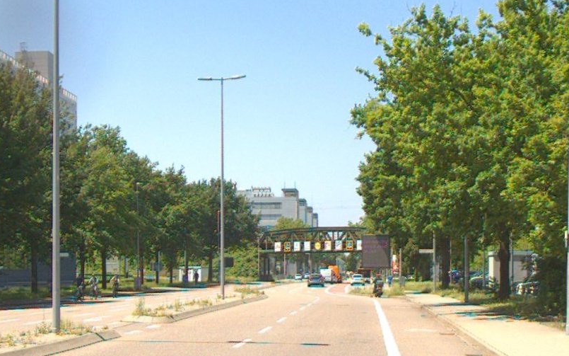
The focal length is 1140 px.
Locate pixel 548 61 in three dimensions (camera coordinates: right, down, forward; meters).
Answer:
(8.11, -3.38, 35.98)

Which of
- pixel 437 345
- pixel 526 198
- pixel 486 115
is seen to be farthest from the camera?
pixel 486 115

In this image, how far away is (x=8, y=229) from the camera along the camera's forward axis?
77.1 metres

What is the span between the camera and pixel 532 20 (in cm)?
3877

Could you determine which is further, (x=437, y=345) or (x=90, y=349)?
(x=437, y=345)

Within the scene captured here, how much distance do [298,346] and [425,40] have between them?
17368 millimetres

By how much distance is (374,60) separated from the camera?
136 feet

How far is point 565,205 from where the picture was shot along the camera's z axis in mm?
30477

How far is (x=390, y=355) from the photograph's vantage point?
22826 millimetres

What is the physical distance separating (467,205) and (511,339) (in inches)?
677

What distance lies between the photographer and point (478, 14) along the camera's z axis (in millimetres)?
38981

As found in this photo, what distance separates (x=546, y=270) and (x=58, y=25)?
21.2m

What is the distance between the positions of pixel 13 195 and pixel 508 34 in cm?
4102

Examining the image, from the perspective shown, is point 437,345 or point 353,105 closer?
point 437,345

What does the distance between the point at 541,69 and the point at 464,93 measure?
19.7ft

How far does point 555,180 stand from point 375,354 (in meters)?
9.41

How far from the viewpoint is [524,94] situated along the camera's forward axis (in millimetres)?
36749

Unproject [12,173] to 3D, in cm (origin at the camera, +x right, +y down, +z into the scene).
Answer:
(-1693, -31, 7054)

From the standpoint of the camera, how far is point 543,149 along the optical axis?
29281mm

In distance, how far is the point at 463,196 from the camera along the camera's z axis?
40.1 metres

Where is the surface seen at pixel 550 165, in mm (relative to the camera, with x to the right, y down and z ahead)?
(6684, -283, 29117)

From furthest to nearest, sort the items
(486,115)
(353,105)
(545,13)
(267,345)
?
(353,105) → (545,13) → (486,115) → (267,345)
